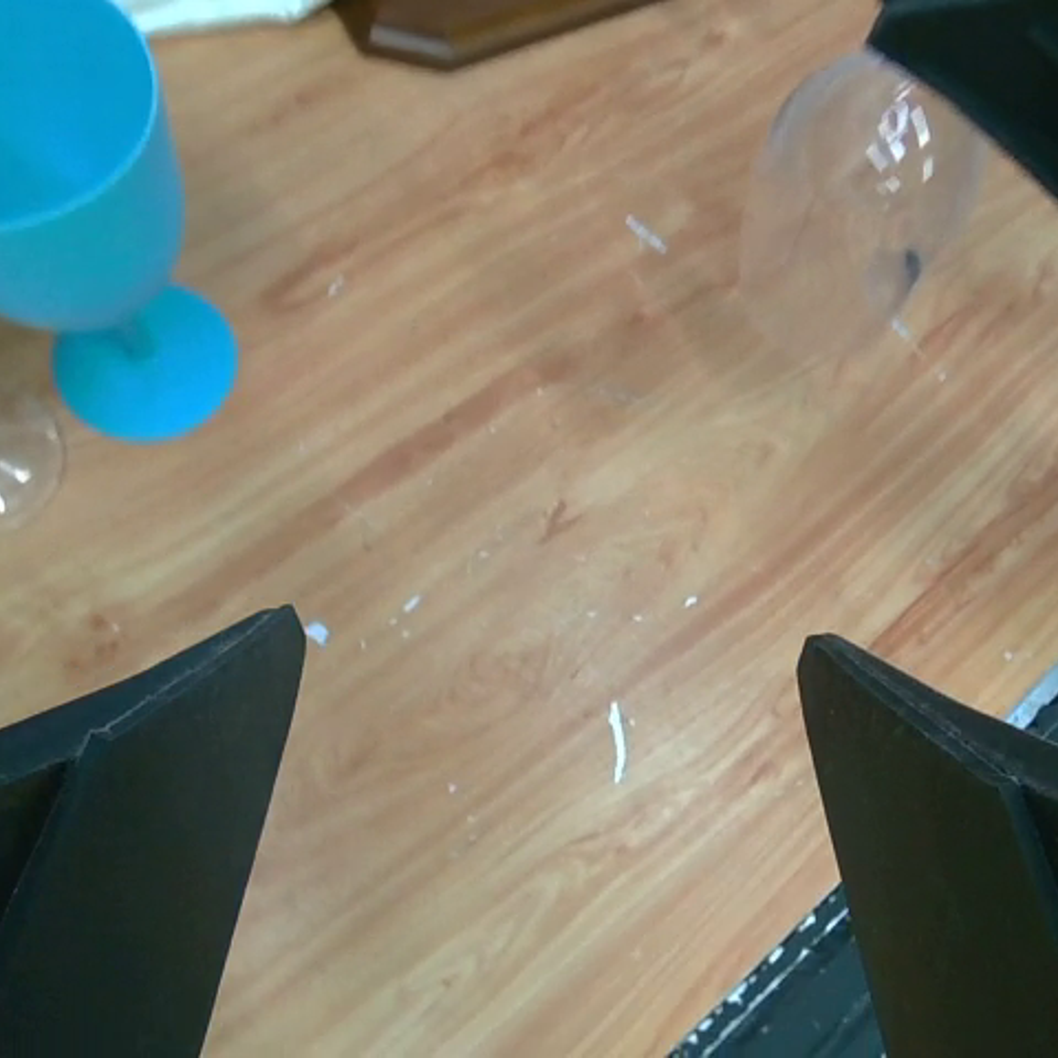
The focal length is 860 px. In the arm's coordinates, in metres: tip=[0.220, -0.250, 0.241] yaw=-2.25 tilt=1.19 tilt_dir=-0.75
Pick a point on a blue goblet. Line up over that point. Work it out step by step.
Blue goblet: at (1, 133)
Going straight down, the gripper lands at: (459, 739)
Gap right in the image ≈ -0.159 m
Gap up in the image ≈ 0.167 m
Image right, in the arm's axes = (cos(yaw), sin(yaw)) = (cos(-2.25), sin(-2.25)) = (-0.628, -0.778)
Image up, in the arm's axes = (-sin(yaw), cos(yaw)) = (0.778, -0.628)
Move = gap right × image right + gap up × image up = -0.159 × (-0.628, -0.778) + 0.167 × (0.778, -0.628) = (0.230, 0.019) m
Goal = tip + move = (0.220, -0.250) + (0.230, 0.019) = (0.450, -0.231) m
Length of the move = √(0.230² + 0.019²) = 0.231 m
Lined up to begin with (within 0.02 m)? 0.231 ≥ 0.02, so no
